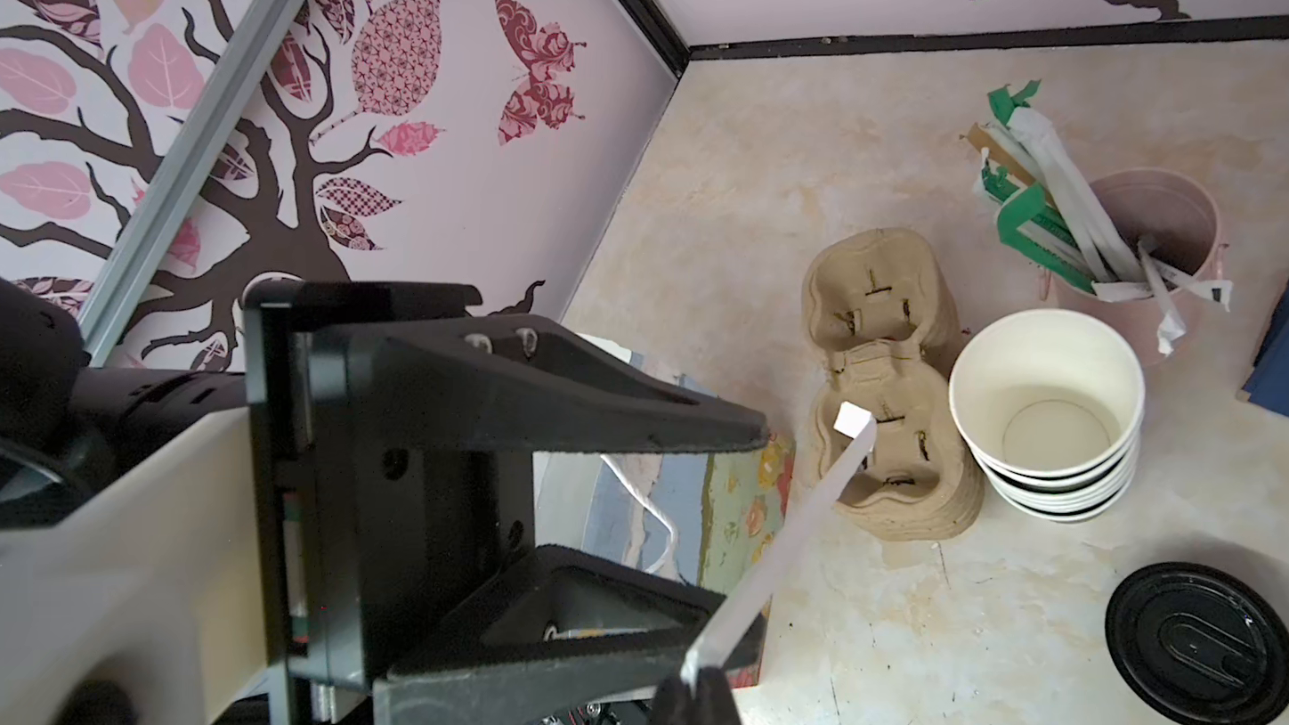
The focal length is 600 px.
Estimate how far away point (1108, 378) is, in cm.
31.8
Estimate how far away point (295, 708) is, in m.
0.125
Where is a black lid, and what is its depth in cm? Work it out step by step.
Location: (1200, 644)
Endpoints: (1159, 711), (1243, 584)
Apparent size = √((1243 − 1159)² + (711 − 584)²) = 152 px
Real size ≈ 8.8 cm
Depth = focal length × real size ÷ apparent size = 600 × 8.8 ÷ 152 = 34.7 cm
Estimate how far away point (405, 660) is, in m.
0.126
